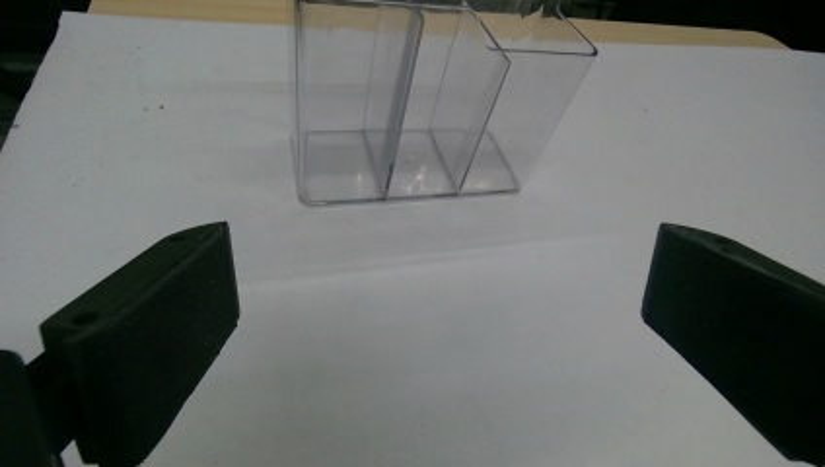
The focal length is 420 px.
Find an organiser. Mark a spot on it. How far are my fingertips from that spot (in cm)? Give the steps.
Where the fingertips would meet: at (450, 241), depth ≈ 11.2 cm
Organiser: at (436, 88), depth ≈ 17.3 cm
Ahead = object depth - fingertip depth = 17.3 - 11.2 = 6.1 cm
Right of the fingertips ≈ 0.0 cm
Down from the fingertips ≈ -6.2 cm
Distance = sqrt(ahead^2 + right^2 + down^2) = sqrt(6.1^2 + 0.0^2 + (-6.2)^2) = 8.7 cm
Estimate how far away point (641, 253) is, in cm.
23.7
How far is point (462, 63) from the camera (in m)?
0.166
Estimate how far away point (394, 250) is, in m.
0.205
